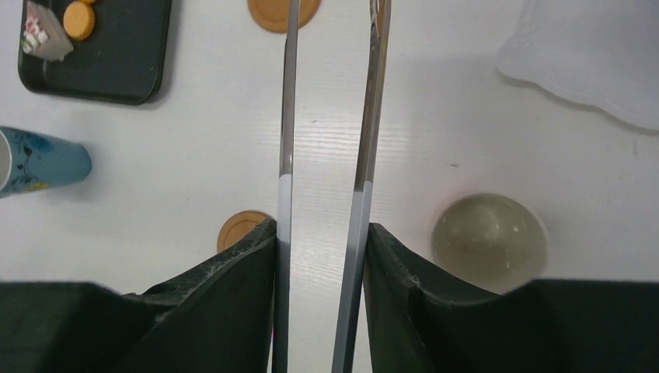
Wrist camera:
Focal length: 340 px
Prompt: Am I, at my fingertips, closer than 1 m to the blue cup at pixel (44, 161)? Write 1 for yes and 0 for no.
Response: 1

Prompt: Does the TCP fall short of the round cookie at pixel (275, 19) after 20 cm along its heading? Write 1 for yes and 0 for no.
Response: 1

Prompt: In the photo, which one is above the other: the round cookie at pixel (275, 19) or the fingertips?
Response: In the photo, the round cookie at pixel (275, 19) is above the fingertips.

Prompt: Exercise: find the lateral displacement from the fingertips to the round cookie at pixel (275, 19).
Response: Seen from the wrist camera, the round cookie at pixel (275, 19) is offset from the fingertips by 5.7 cm to the left.

